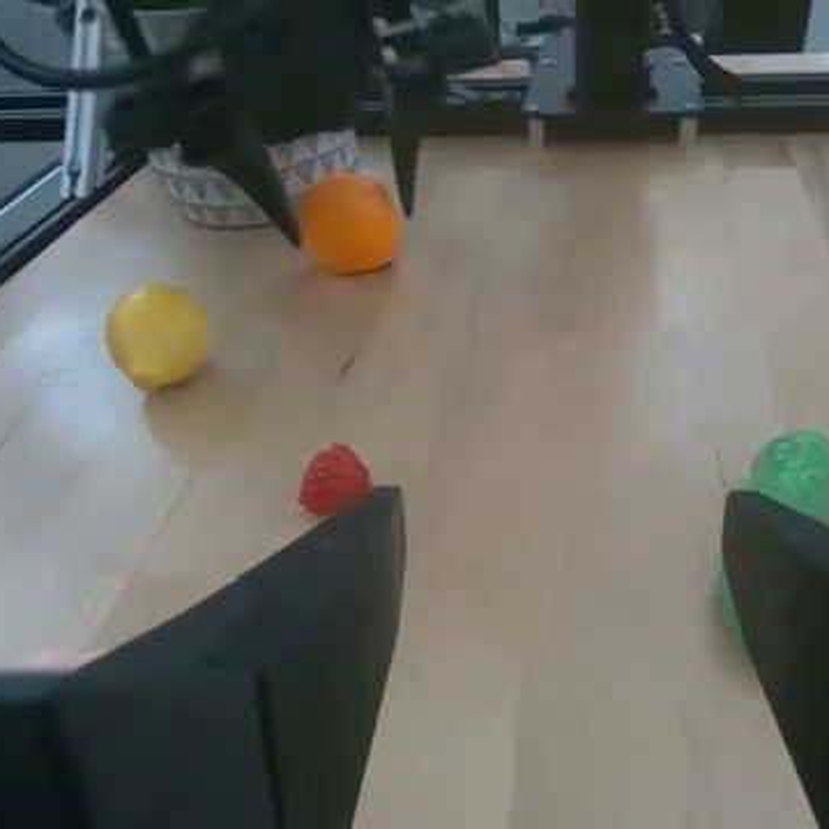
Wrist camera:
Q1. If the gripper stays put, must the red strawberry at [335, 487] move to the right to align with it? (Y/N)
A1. Y

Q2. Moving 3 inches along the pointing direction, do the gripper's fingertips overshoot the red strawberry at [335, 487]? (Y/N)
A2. N

